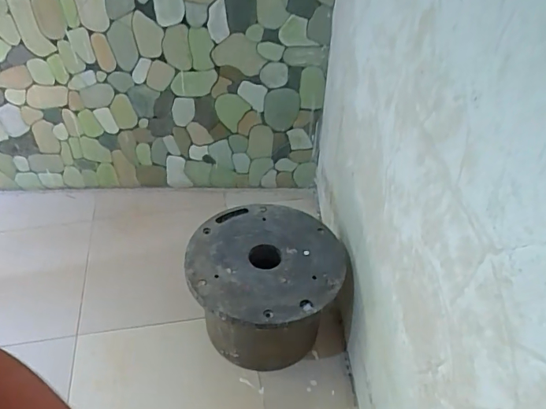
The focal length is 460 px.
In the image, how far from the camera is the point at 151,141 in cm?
205.5

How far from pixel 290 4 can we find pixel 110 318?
137.6 cm

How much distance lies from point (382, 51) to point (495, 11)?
22.83 inches

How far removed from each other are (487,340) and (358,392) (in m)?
0.784

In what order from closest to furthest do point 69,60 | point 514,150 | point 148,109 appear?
point 514,150
point 69,60
point 148,109

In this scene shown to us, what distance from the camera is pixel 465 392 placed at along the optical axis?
71.6cm

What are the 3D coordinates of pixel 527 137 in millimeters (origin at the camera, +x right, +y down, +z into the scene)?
(305, -81, 566)

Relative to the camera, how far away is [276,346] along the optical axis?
142.7 centimetres

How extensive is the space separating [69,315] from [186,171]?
0.848 metres

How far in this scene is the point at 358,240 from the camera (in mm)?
1509

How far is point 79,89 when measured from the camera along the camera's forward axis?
71.68 inches

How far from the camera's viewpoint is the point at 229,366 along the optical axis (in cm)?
149.6

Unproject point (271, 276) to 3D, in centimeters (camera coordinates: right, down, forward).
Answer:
(-0.6, 21.9, 137.7)

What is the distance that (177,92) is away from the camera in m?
1.895

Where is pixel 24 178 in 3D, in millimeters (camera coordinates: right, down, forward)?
(-1184, -121, 2100)

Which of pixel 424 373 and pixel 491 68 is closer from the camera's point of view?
pixel 491 68

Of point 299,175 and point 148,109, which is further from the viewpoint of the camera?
point 299,175

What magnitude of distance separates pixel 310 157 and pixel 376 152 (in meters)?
0.914

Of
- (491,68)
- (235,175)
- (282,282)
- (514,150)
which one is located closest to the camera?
(514,150)

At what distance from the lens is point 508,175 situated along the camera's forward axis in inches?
23.82

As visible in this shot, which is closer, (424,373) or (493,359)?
(493,359)

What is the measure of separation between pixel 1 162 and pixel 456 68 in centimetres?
199.0

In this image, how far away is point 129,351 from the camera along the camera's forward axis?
1544 millimetres
